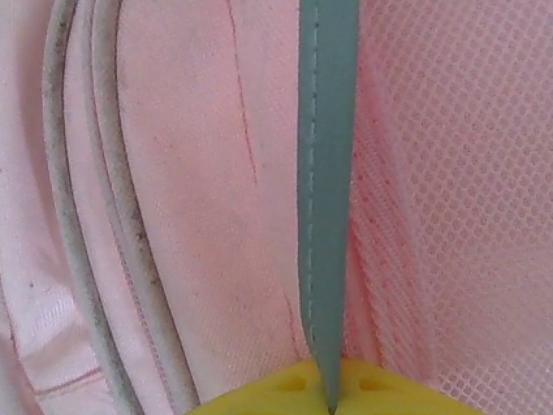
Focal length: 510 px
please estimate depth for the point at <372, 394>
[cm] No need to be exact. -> 8 centimeters
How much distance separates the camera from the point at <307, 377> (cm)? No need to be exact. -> 8 centimeters
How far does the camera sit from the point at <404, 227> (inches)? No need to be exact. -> 4 inches
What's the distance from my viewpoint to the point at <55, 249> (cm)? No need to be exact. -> 14 centimeters
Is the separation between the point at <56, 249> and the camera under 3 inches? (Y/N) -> N
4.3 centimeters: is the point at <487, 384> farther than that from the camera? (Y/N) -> Y
